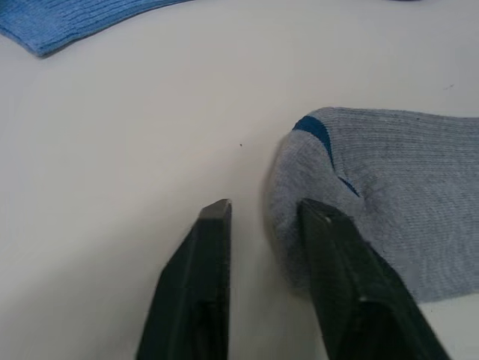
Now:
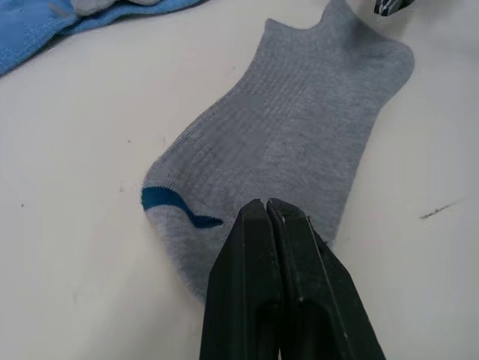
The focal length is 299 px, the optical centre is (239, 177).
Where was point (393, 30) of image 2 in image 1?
out of view
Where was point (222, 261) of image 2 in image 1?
on the gripper
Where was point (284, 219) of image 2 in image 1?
on the gripper
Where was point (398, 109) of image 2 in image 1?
out of view
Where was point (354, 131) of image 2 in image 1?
out of view
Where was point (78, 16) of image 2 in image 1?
out of view
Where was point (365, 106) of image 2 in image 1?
out of view
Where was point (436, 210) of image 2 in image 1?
out of view
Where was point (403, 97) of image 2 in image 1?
out of view
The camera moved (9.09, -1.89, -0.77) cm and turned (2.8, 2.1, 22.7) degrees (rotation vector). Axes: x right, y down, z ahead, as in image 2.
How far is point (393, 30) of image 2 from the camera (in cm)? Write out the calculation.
In image 1: out of view, so can't triangulate
Depth ~ 19.5 cm
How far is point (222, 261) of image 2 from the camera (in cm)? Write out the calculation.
In image 1: it moves with the camera, so can't triangulate
Depth ~ 7.0 cm
